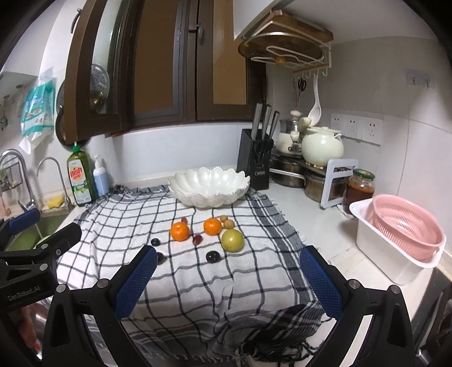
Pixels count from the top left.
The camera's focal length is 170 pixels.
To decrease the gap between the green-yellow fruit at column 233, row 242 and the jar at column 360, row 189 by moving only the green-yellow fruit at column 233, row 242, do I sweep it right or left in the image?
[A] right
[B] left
[A] right
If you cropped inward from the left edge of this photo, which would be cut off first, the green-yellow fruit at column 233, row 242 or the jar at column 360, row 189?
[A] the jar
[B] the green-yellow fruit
[B] the green-yellow fruit
